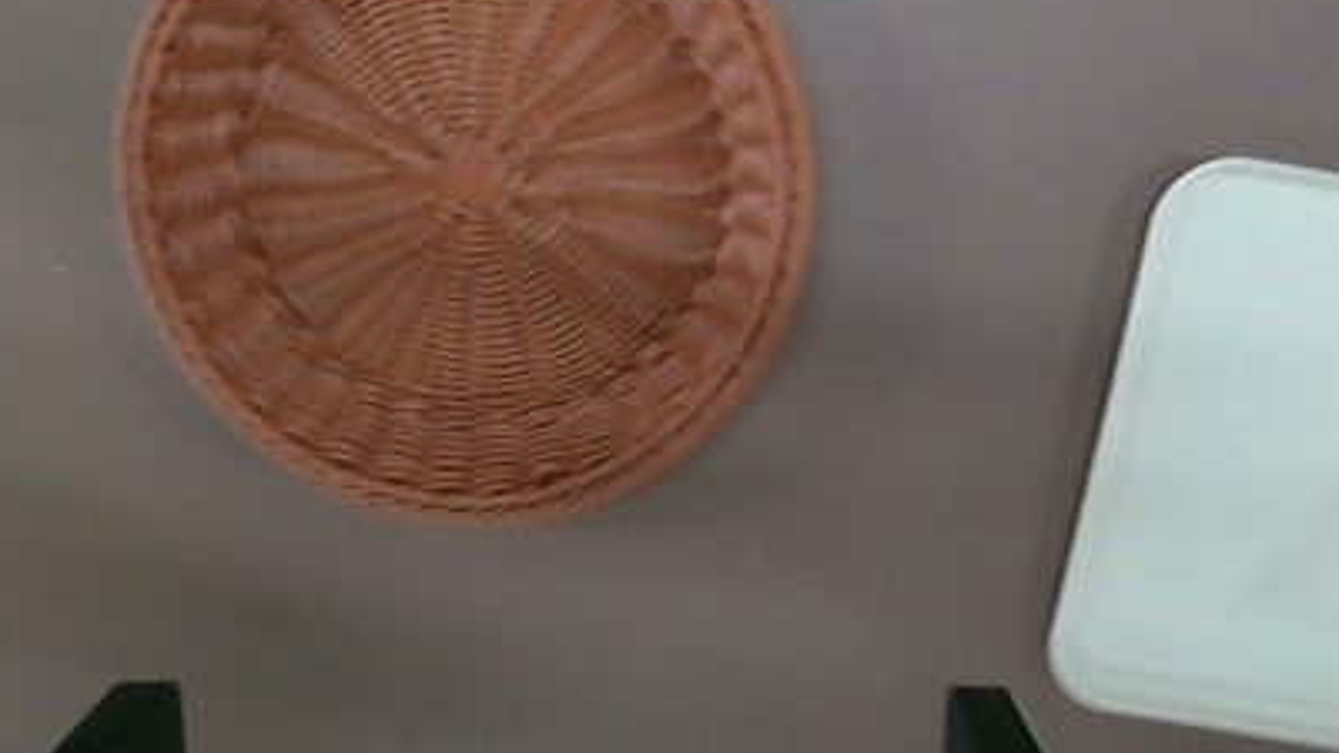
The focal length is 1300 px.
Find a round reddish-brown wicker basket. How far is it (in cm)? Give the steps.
Location: (466, 138)
Edges: (122, 172), (811, 172)
Apparent size = 811 - 122 = 689 px
Real size ≈ 28.9 cm
Distance from the camera = focal length * real size / apparent size = 1300 * 28.9 / 689 = 54.5 cm
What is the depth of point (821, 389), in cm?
60.1
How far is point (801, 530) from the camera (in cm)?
61.5
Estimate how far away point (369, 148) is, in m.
0.58
